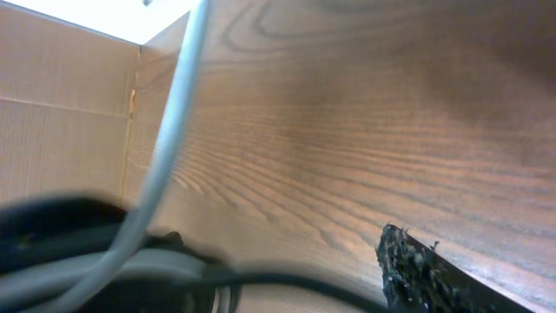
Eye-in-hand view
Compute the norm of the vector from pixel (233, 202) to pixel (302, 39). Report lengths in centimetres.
~22.2 cm
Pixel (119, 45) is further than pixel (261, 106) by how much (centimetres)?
42.8 cm farther.
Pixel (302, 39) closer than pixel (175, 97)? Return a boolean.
True
